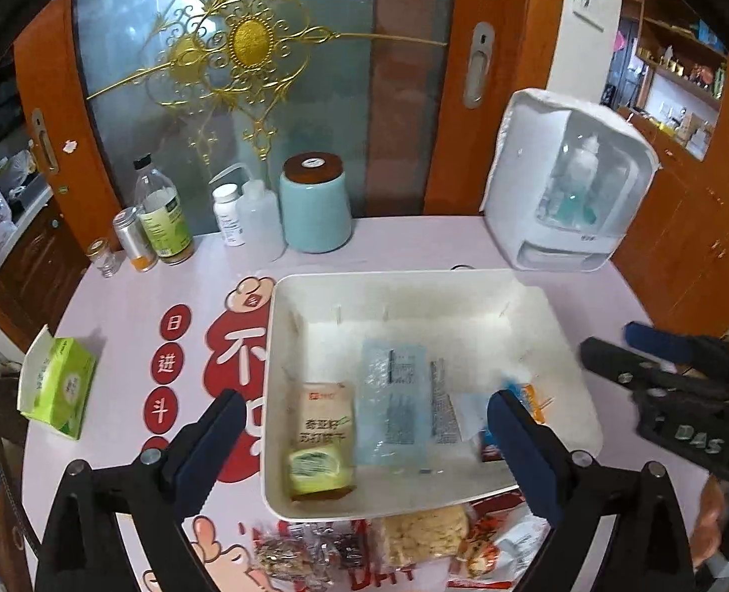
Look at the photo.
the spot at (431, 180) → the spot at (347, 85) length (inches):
9.3
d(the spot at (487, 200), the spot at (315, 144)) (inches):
12.8
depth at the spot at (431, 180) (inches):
21.3
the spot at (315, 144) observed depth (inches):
18.7
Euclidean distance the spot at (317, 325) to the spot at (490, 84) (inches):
18.8
